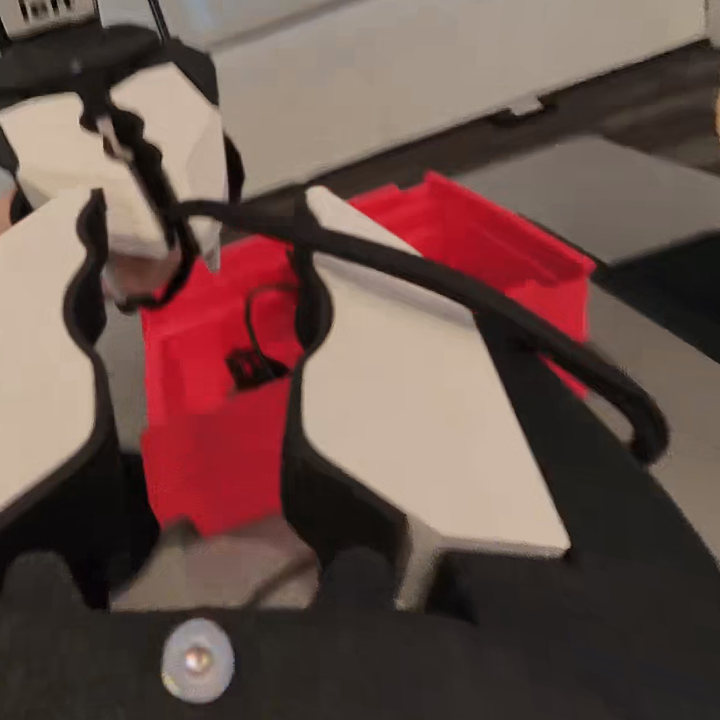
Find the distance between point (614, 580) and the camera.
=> 73 mm from the camera.
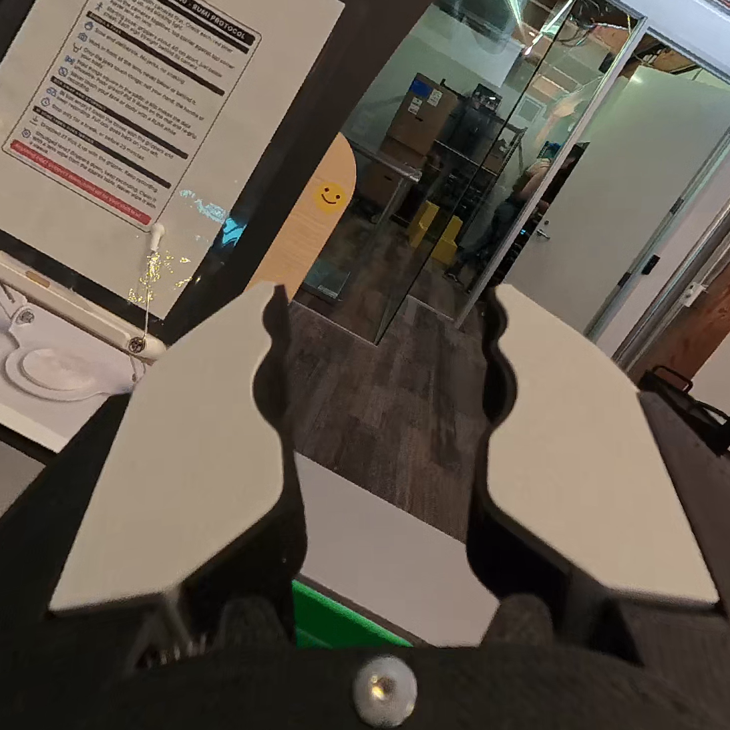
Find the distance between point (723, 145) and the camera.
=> 3399 mm from the camera.
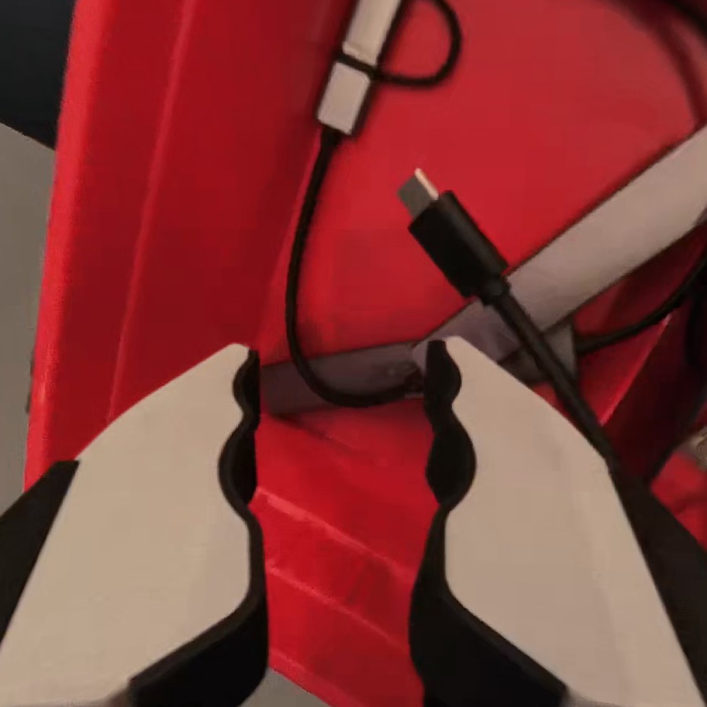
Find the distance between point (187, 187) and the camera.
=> 179 mm from the camera.
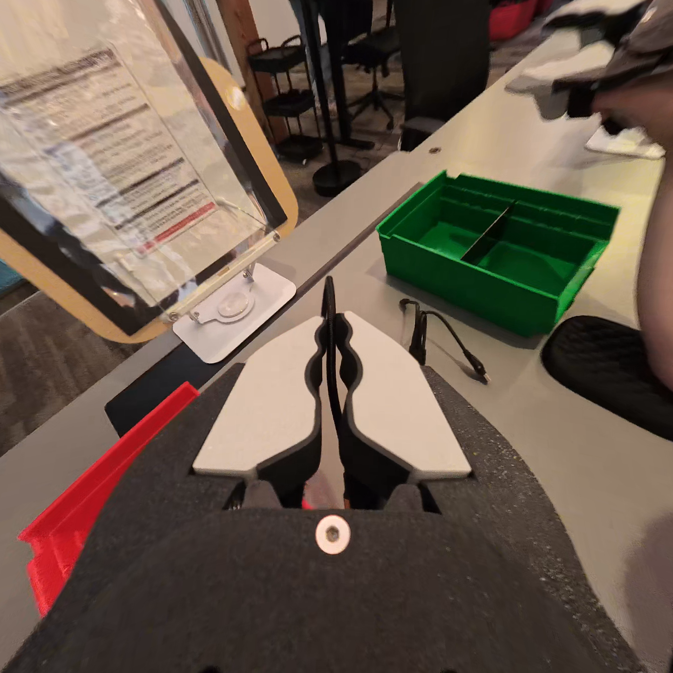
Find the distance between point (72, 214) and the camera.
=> 307 mm from the camera.
